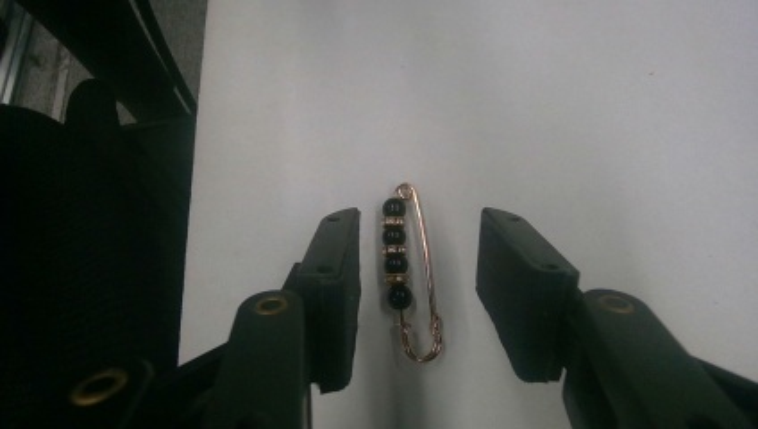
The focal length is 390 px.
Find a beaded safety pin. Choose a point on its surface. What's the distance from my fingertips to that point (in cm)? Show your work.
Where the fingertips would meet: pixel (409, 236), depth ≈ 11.2 cm
Beaded safety pin: pixel (394, 210), depth ≈ 12.8 cm
Forward = object depth − fingertip depth = 12.8 − 11.2 = 1.6 cm
Right of the fingertips ≈ -0.4 cm
Down from the fingertips ≈ -0.8 cm
Straight-line distance = √(forward² + right² + down²) = √(1.6² + (-0.4)² + (-0.8)²) = 1.8 cm
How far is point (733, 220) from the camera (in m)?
0.128
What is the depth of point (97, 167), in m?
0.204
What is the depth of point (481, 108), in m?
0.142
